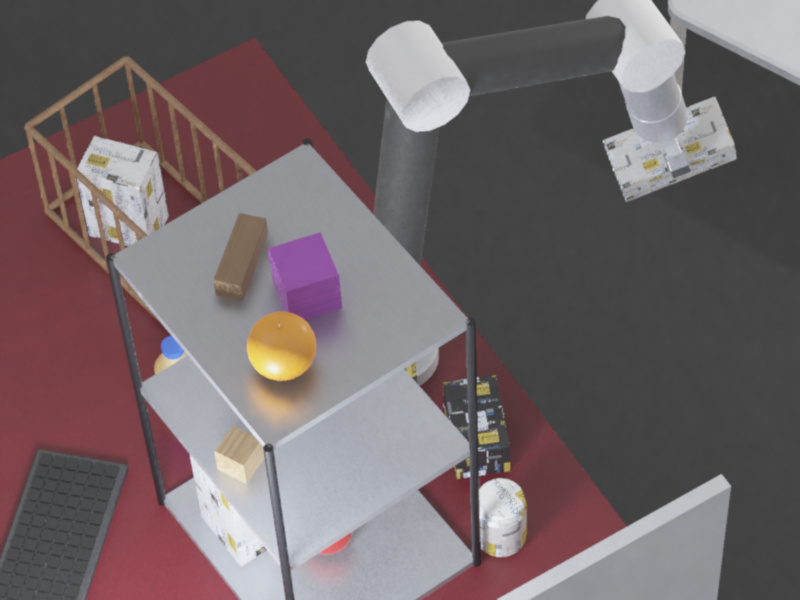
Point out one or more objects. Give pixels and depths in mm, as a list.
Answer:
- jar [502, 517]: 3578 mm

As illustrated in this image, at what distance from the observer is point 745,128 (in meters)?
5.09

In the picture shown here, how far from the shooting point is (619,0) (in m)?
3.50

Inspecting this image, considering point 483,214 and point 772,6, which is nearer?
point 772,6

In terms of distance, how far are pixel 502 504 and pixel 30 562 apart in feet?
2.10

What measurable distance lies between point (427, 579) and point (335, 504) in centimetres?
30.5

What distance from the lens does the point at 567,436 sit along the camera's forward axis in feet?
15.49

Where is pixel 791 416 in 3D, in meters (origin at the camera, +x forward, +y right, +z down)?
(4.728, 0.679, 0.202)

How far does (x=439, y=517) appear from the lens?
3685mm

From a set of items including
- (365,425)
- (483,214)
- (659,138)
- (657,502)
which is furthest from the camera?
(483,214)

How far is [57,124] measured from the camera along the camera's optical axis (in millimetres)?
5156

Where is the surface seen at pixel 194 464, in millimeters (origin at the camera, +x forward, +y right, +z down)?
(3573, -269, 216)

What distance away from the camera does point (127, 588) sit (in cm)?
365.4

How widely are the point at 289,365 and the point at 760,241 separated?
201.0cm

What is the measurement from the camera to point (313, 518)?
336.6 cm

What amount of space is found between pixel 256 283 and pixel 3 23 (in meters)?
2.23

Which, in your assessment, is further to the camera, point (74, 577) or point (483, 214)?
point (483, 214)

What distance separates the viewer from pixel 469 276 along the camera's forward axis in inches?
193.76
